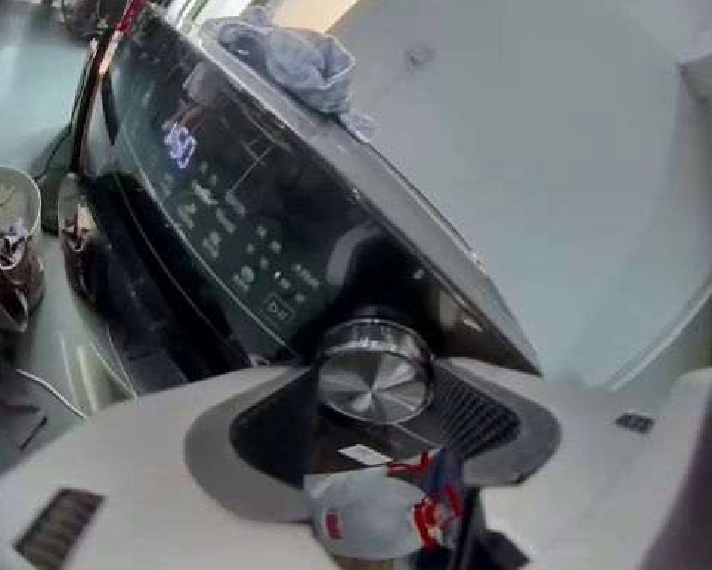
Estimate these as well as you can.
[request] Give the pixel coordinates of a dial.
[reply] (374, 374)
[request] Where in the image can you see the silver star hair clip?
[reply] not visible
[request] Are the camera and point (455, 127) more than 260 millimetres apart?
[reply] yes
